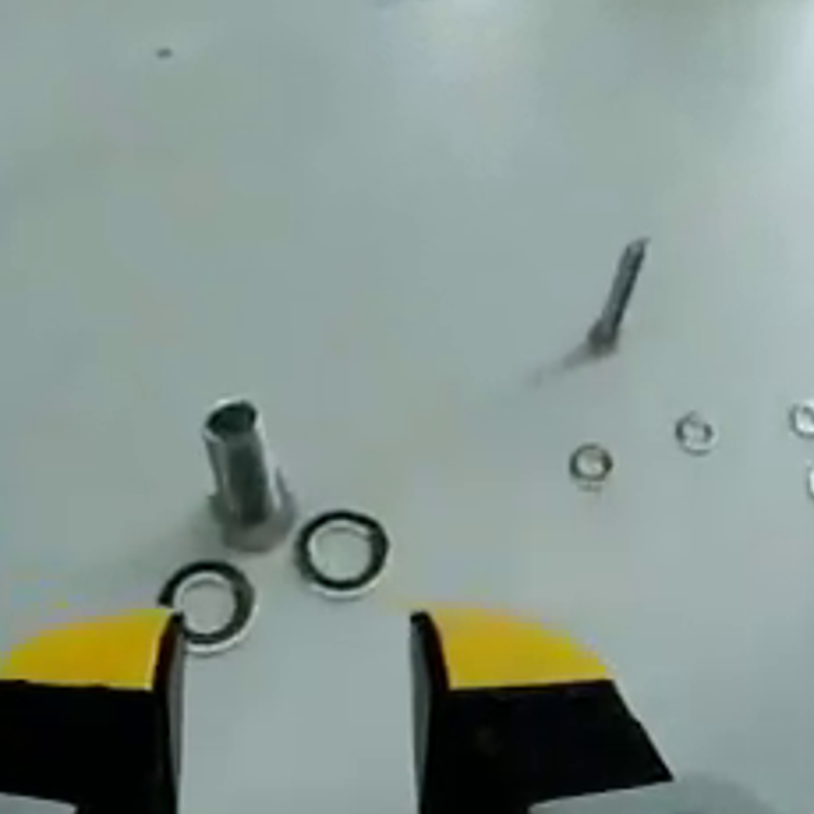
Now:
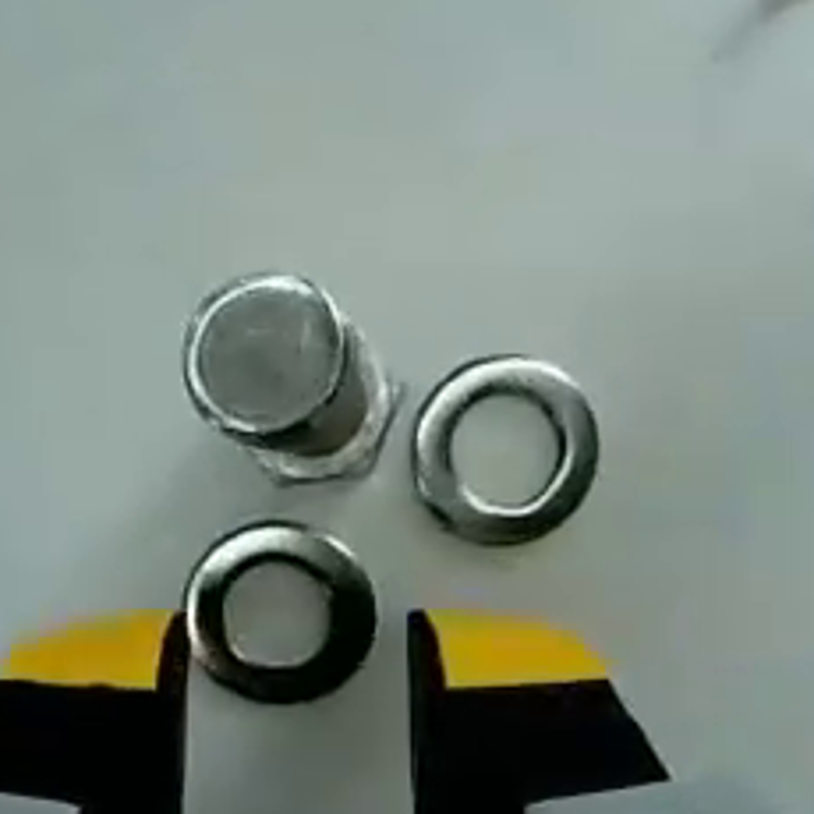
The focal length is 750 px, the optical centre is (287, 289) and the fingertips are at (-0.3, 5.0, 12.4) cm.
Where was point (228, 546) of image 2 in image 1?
[187, 570]
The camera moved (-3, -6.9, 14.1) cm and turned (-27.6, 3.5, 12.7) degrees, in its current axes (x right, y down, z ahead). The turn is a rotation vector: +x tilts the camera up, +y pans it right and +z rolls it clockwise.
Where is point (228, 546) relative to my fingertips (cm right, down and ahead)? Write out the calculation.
Match in image 1: (187, 570)
Lens distortion: noticeable, but triangulation still works here
Without the rotation = (187, 570) rotated by (27.6, -3.5, -12.7) degrees = (169, 219)
Parallax in y = 219 - 546 = -327 px
Pixels from centre = 219 - 289 = -70 px
Depth = (focal length * move down - pixels from centre * move ahead) / parallax = (750 * (-6.9) - (-70) * 14.1) / (-327) = (-5175 - (-987)) / (-327) = -4188 / (-327) = 12.8 cm
Right of the camera ≈ -1.1 cm
Down from the camera ≈ 4.6 cm
From the fingertips = (right, down, depth) - fingertips = (-1.1, 4.6, 12.8) - (-0.3, 5.0, 12.4) = (-0.8, -0.4, 0.4) cm
Between the fingers? yes
